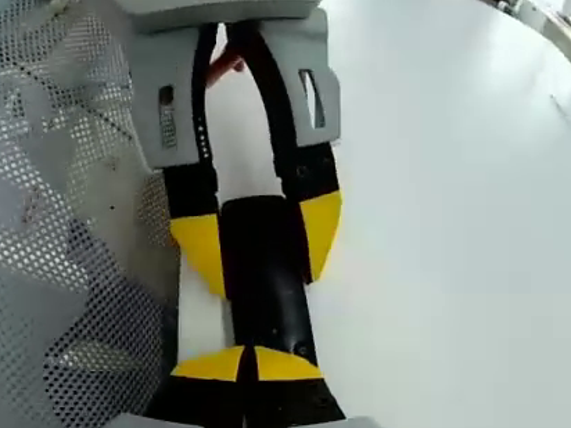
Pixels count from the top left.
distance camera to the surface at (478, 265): 0.17m
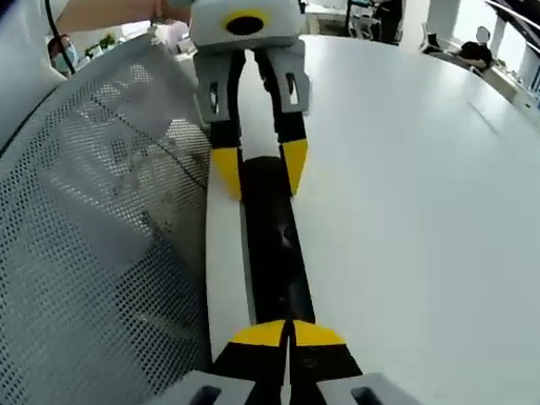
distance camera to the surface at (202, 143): 0.25m
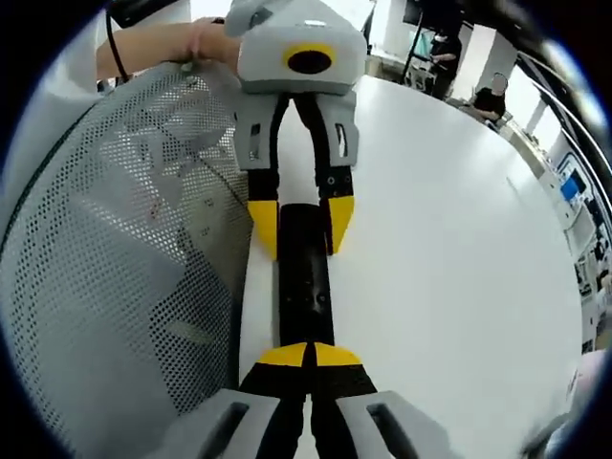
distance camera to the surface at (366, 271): 0.16m
